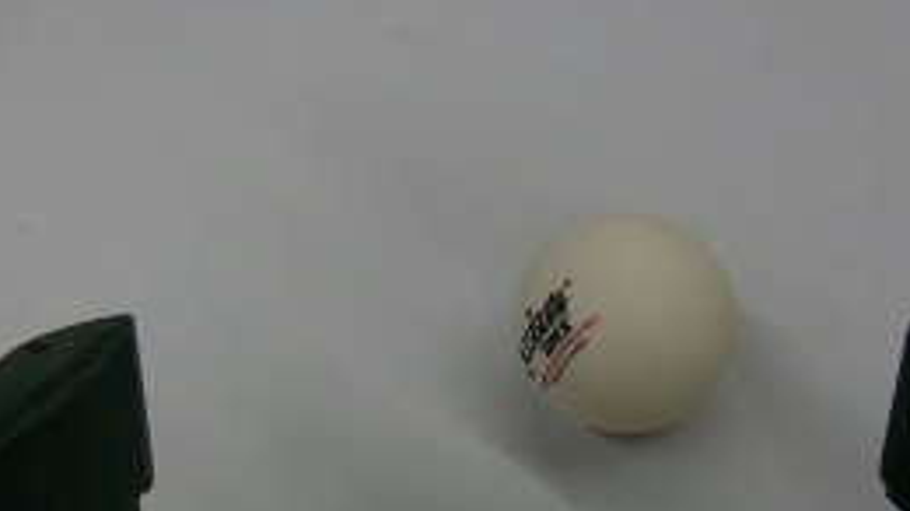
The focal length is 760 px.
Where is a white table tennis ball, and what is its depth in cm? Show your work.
Location: (624, 327)
Edges: (516, 323), (733, 323)
Size in the image = 733 − 516 = 217 px
Real size ≈ 3.6 cm
Depth = focal length × real size / size in the image = 760 × 3.6 / 217 = 12.6 cm
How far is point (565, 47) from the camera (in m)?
0.196
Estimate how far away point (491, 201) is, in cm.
17.5
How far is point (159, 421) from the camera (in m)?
0.151
